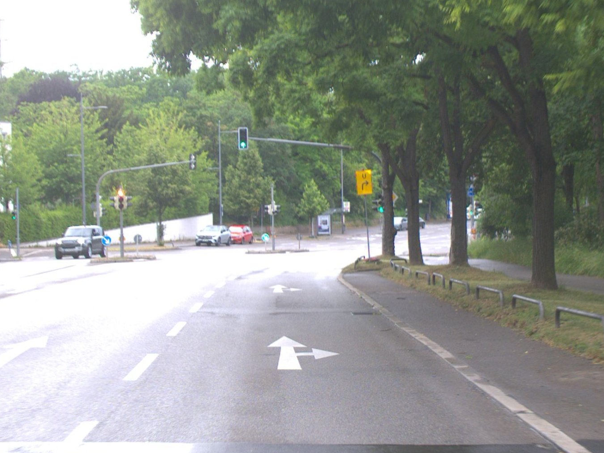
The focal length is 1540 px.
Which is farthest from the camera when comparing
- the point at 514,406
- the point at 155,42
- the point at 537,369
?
the point at 155,42

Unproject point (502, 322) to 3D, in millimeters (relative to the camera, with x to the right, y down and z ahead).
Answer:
(3066, 1453, 23499)

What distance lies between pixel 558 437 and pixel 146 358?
8112 mm

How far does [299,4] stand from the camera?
2087cm

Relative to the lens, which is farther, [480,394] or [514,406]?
[480,394]

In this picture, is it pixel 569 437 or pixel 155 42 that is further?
pixel 155 42

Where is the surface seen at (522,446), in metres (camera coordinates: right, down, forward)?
(1.59, 1.58, 11.09)

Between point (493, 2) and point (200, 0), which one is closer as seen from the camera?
point (493, 2)

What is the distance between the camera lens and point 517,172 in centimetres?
6934

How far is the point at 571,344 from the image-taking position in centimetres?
1891

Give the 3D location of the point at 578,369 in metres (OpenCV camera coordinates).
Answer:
(2.94, 1.52, 16.37)

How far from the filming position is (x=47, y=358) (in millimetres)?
18399

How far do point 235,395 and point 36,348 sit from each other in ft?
20.8

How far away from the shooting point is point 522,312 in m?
24.3

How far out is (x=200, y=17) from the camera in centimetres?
2285

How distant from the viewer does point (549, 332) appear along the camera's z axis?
67.3ft

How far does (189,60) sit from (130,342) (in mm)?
6065

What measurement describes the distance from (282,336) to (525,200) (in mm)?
37997

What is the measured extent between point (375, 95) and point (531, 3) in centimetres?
2740

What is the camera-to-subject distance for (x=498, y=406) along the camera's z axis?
44.5 feet

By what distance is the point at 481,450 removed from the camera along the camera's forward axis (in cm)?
1096

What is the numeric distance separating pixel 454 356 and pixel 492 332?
4279mm

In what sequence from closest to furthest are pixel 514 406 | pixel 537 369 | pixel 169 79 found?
pixel 514 406 < pixel 537 369 < pixel 169 79
